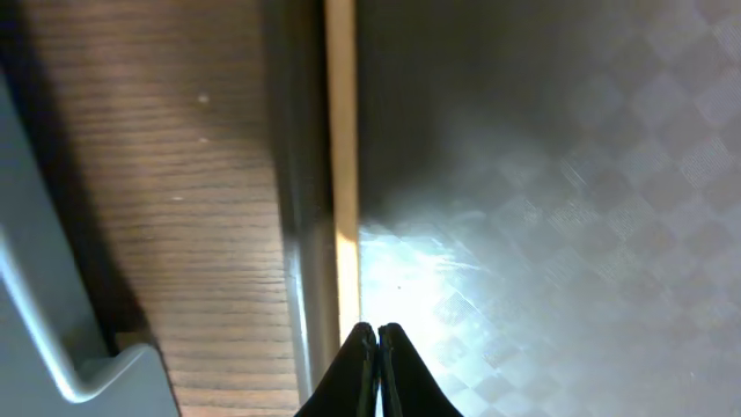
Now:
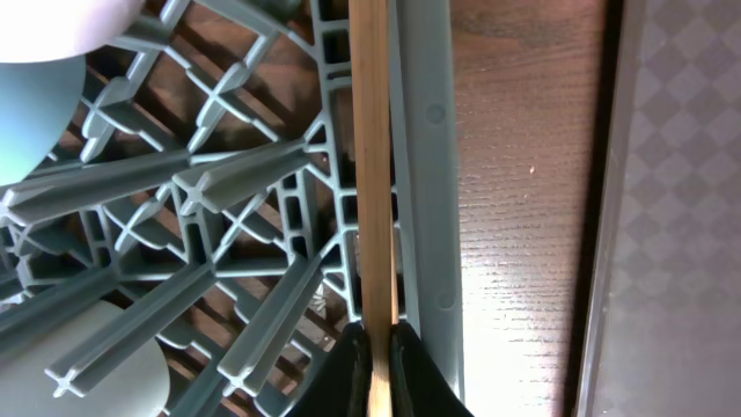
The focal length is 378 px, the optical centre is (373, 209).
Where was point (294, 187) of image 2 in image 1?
out of view
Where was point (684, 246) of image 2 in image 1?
[439, 216]
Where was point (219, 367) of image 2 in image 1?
out of view
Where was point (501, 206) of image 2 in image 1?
[173, 152]
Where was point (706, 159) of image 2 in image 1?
[456, 85]
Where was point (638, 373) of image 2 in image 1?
hidden
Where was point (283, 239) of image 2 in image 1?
out of view
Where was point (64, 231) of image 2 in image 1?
out of view
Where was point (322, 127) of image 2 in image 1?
out of view
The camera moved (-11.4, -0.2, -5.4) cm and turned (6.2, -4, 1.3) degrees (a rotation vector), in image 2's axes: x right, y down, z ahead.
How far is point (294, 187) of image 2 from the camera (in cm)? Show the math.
Same point in image 1: out of view, so can't triangulate
Estimated depth ≈ 16.8 cm
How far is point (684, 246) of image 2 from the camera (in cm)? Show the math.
Same point in image 1: (439, 216)
Lens distortion: small
Corrected for the turn = (439, 216) rotated by (-6.2, 4, -1.3) degrees = (468, 256)
Parallax in x = 468 − 684 = -216 px
Pixels from centre = 468 − 373 = 95 px
Depth = (focal length × move right − pixels from centre × move ahead) / parallax = (378 × (-11.4) − 95 × (-5.4)) / (-216) = (-4309.2 − (-513)) / (-216) = -3796.2 / (-216) = 17.6 cm
